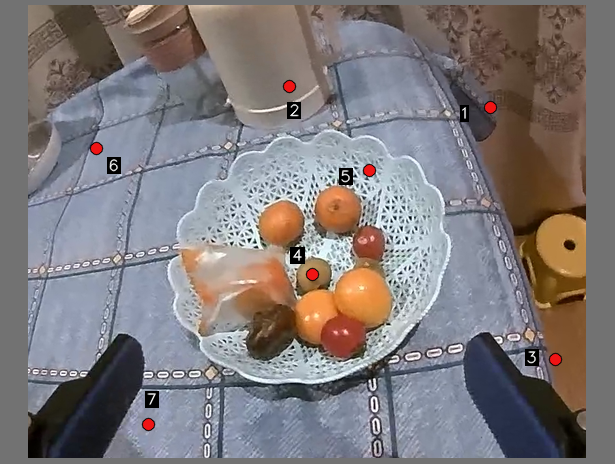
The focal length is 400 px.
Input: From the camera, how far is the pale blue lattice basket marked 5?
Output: 34.4cm
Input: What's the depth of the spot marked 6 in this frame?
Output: 53.3cm
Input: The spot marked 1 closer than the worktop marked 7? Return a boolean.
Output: false
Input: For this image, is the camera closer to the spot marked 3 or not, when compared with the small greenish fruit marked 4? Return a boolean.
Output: false
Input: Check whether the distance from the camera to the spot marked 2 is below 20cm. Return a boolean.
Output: false
